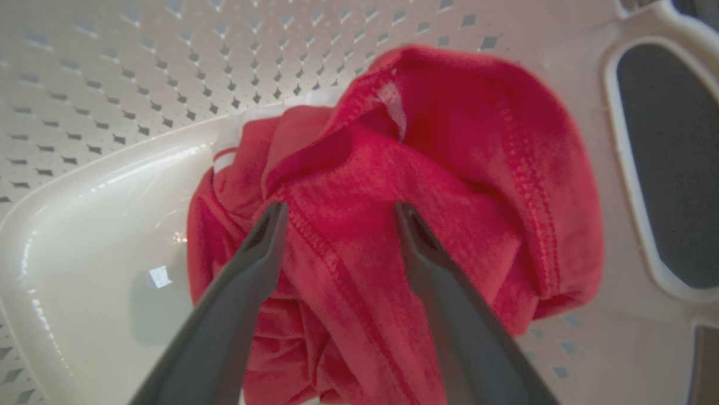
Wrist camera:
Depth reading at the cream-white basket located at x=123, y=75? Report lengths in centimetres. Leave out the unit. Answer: 9.4
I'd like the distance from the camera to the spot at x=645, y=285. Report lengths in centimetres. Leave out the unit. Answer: 11.8
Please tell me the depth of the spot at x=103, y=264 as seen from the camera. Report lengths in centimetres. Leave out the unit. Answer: 15.9
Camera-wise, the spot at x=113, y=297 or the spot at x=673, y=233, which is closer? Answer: spot at x=673, y=233
